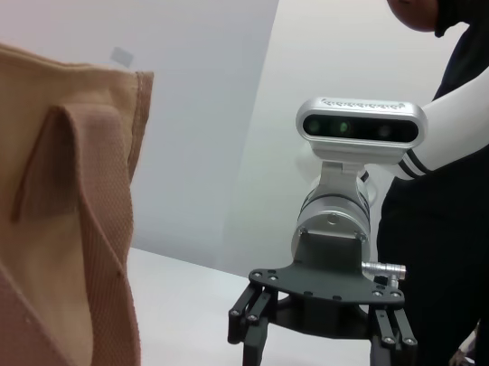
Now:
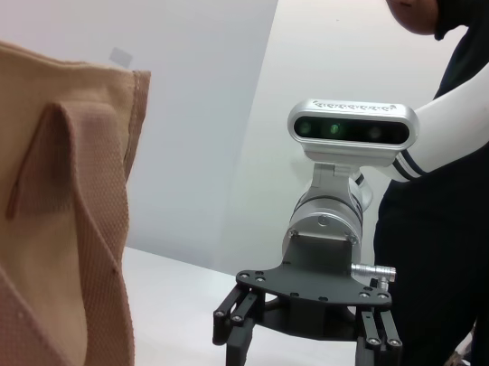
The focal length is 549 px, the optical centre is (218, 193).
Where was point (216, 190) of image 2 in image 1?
[221, 189]
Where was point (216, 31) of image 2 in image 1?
[218, 29]
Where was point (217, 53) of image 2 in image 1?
[219, 51]
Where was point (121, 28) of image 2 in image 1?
[122, 27]
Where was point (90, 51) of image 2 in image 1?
[92, 52]
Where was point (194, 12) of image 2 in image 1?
[196, 10]
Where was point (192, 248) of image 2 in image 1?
[197, 249]
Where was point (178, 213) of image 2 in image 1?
[183, 213]
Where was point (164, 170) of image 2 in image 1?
[168, 170]
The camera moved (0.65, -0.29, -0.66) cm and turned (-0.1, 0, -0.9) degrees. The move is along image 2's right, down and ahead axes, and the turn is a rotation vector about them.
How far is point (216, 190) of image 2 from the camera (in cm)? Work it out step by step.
Same point in image 1: (221, 189)
Lens distortion: small
Without the rotation = (221, 189) rotated by (0.1, 0, 0.9) degrees = (221, 188)
Parallax in x = 221 - 216 = 5 px, too small to triangulate
Depth by eye: about 80.4 cm
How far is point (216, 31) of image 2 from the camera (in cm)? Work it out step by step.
Same point in image 1: (218, 29)
Lens distortion: small
Without the rotation = (218, 29) rotated by (0.1, 0, 0.9) degrees = (221, 28)
Parallax in x = 221 - 216 = 5 px, too small to triangulate
Depth by eye: about 75.8 cm
